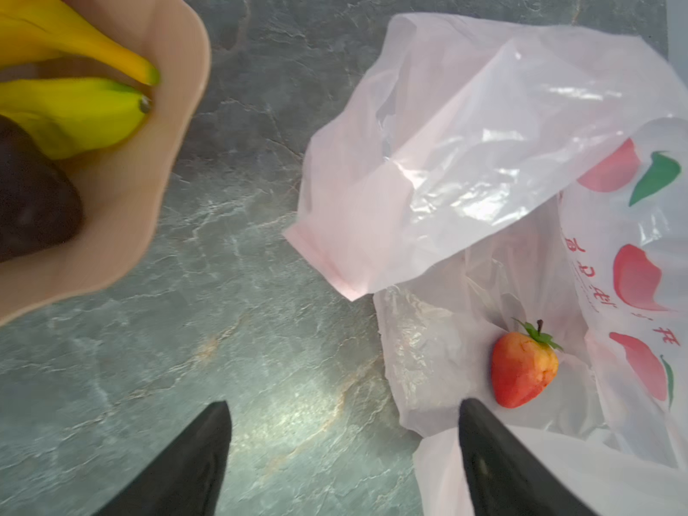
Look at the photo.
> What distance is the bowl at column 135, row 201 from the camera at?
(A) 29 centimeters (B) 14 centimeters
(B) 14 centimeters
> Who's closer to the camera, the spot at pixel column 558, row 156 or the spot at pixel column 115, row 43?
(A) the spot at pixel column 115, row 43 (B) the spot at pixel column 558, row 156
(B) the spot at pixel column 558, row 156
> Does the camera see the spot at pixel column 19, row 133 at a greater distance than the spot at pixel column 393, row 348?
(A) Yes (B) No
(B) No
> From where this photo was taken, how far away is the plastic bag at column 457, row 147?
(A) 11 centimeters (B) 16 centimeters
(A) 11 centimeters
> Q: distance between the plastic bag at column 457, row 147 and the bowl at column 135, row 201?
(A) 14 centimeters (B) 42 centimeters (C) 25 centimeters
(A) 14 centimeters
> Which is more close to camera, the spot at pixel column 146, row 143 or the spot at pixel column 150, row 422?
(A) the spot at pixel column 146, row 143 (B) the spot at pixel column 150, row 422
(A) the spot at pixel column 146, row 143
> The spot at pixel column 503, row 146 — depth?
(A) 5 centimeters (B) 4 centimeters (C) 8 centimeters (D) 11 centimeters
(D) 11 centimeters
> I want to know how far the spot at pixel column 115, row 43 is from the spot at pixel column 393, row 348.
(A) 17 centimeters (B) 60 centimeters (C) 40 centimeters (D) 26 centimeters
(D) 26 centimeters
